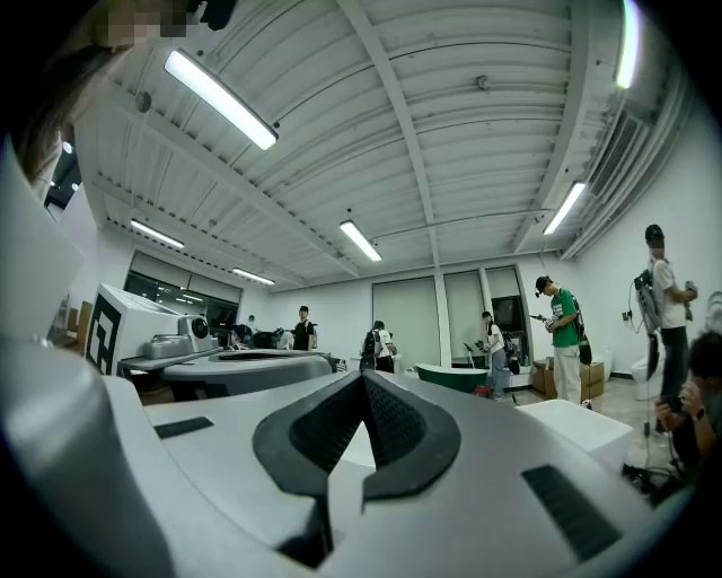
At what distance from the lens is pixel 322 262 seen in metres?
4.065

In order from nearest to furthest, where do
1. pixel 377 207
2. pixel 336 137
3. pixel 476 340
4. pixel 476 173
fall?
pixel 336 137, pixel 476 173, pixel 377 207, pixel 476 340

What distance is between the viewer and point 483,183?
1713 mm

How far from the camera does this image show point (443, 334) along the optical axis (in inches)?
129.80

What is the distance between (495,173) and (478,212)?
773 mm

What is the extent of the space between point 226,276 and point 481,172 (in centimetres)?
671.5

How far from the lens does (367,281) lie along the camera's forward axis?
4446 millimetres

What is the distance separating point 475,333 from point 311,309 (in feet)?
14.163

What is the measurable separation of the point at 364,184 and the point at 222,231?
113.46 inches

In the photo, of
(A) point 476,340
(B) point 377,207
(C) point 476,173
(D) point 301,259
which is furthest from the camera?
(D) point 301,259

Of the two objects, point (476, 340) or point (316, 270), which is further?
point (316, 270)

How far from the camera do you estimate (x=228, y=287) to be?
482.6 centimetres

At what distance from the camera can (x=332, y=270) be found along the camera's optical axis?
4.547 meters

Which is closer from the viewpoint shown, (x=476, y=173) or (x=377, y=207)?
(x=476, y=173)

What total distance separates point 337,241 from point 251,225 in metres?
1.628

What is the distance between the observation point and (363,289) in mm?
4425

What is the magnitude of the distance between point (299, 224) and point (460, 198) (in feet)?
8.080

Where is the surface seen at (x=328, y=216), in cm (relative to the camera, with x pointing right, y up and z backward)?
(-53.7, 111.4, -249.0)

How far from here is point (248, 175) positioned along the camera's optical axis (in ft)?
5.403

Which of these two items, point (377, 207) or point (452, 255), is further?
point (452, 255)

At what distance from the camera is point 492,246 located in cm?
306.7

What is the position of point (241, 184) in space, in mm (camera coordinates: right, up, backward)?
(-1487, 1268, -1631)

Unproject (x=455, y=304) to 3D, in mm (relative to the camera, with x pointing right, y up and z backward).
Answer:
(2030, -358, -3498)
